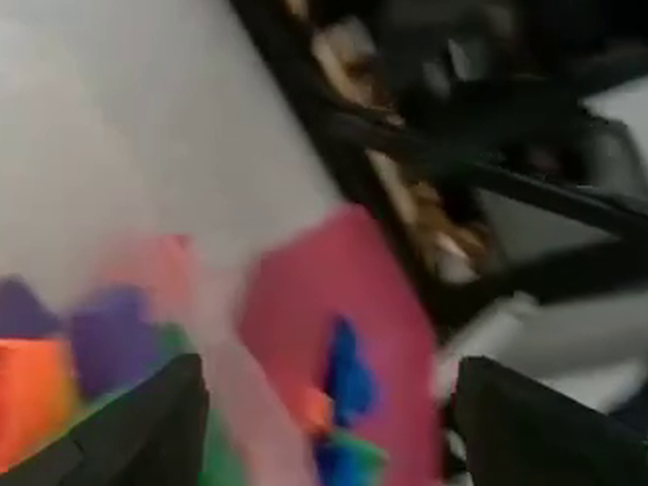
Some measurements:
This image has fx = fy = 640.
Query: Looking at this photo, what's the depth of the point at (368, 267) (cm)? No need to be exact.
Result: 40 centimeters
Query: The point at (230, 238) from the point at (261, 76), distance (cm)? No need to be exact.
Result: 15 centimeters
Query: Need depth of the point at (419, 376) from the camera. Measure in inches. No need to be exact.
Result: 16 inches
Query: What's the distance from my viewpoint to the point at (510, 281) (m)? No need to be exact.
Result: 0.59 meters
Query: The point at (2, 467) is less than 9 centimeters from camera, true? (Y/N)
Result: N
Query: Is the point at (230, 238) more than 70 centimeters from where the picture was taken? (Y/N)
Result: N
